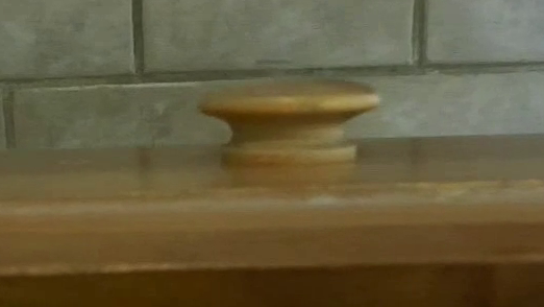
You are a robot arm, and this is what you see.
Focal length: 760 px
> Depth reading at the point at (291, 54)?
0.885 m.
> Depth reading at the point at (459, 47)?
0.911 m.
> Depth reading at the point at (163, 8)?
0.859 m.
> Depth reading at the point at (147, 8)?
0.857 m.
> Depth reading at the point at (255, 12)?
0.875 m.
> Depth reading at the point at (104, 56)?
0.856 m.
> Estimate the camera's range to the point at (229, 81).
0.879 m.
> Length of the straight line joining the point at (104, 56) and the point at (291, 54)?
0.209 m.
